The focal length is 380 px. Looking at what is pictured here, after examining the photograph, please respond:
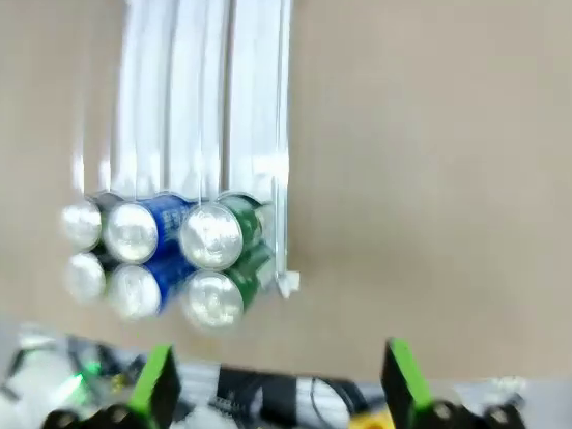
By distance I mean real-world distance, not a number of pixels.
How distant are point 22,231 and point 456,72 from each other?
0.65 meters

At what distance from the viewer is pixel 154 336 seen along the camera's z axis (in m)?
0.47

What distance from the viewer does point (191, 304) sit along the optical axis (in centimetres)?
29.1

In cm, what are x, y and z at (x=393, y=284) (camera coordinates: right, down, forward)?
(12.0, 7.8, 40.6)

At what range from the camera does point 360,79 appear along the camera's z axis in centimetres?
38.4

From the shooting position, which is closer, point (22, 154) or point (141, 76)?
point (141, 76)

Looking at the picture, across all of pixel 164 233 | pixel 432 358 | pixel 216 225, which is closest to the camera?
pixel 216 225

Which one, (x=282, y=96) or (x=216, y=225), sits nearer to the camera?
(x=216, y=225)

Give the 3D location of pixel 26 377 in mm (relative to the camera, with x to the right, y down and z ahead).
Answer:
(-524, 320, 578)

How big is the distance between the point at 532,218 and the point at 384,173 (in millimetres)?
183

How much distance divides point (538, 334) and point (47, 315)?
0.72 m

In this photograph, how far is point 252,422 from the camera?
581 millimetres

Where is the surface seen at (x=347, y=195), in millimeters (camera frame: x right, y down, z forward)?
(66, -21, 403)

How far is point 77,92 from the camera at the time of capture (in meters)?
0.45

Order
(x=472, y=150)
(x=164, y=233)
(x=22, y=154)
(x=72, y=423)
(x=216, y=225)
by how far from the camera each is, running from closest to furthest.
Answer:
(x=72, y=423) < (x=216, y=225) < (x=164, y=233) < (x=472, y=150) < (x=22, y=154)

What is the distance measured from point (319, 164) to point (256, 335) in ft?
0.71

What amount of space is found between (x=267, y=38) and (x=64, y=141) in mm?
312

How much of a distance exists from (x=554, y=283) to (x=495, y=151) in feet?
0.59

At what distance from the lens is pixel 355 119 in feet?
1.28

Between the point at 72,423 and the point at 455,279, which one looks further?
the point at 455,279

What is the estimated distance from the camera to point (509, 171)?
1.204ft

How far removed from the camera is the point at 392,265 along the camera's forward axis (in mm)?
403

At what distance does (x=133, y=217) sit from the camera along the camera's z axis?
0.972 ft
